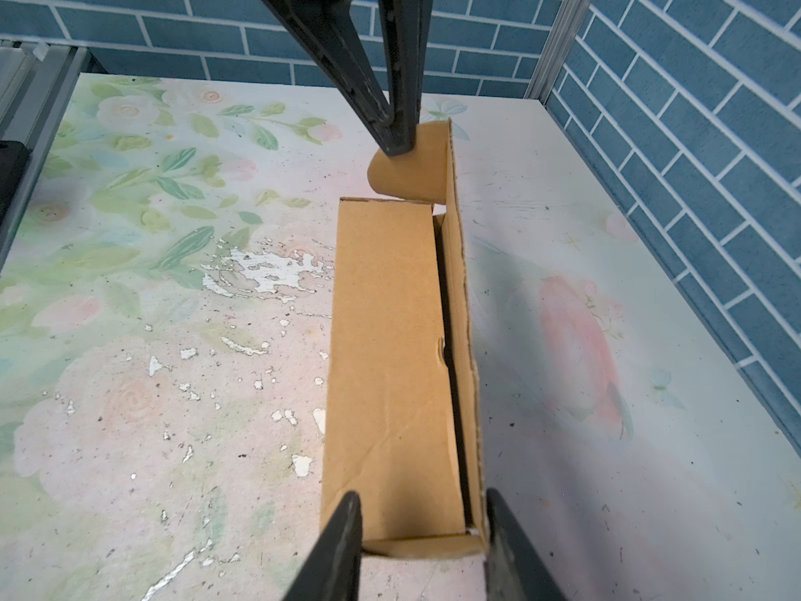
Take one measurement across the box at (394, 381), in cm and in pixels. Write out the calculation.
True size ≈ 14.0 cm
Opposite edges: (380, 152), (406, 557)
Apparent size = √((406 - 380)² + (557 - 152)²) = 406 px
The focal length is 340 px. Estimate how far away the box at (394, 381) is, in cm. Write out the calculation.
Distance from the camera = focal length · true size / apparent size = 340 · 14.0 / 406 = 11.7 cm
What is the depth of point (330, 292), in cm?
34.1
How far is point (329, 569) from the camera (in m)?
0.067
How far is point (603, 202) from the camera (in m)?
0.515
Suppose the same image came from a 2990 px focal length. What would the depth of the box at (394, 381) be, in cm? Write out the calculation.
Distance from the camera = focal length · true size / apparent size = 2990 · 14.0 / 406 = 103.1 cm
